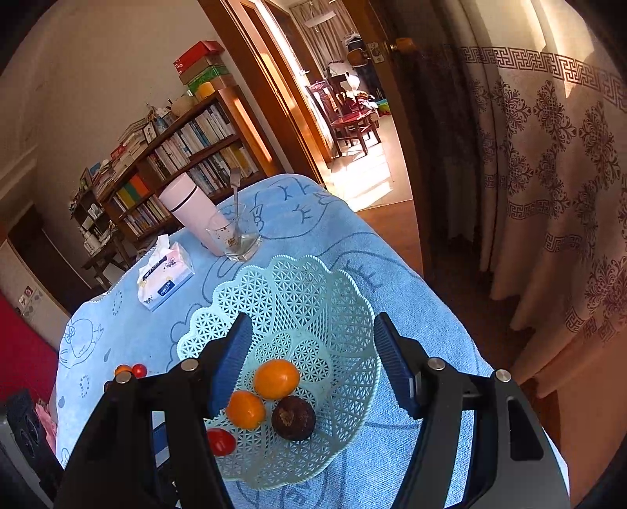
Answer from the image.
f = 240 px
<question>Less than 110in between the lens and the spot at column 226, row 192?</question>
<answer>Yep</answer>
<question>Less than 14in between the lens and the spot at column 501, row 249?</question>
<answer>Nope</answer>
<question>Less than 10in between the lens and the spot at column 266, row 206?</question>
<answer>Nope</answer>
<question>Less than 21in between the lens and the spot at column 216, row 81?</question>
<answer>Nope</answer>
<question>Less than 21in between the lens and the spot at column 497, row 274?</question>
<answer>Nope</answer>
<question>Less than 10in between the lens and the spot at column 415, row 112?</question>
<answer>Nope</answer>
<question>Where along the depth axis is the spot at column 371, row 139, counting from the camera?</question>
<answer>About 105.2in</answer>
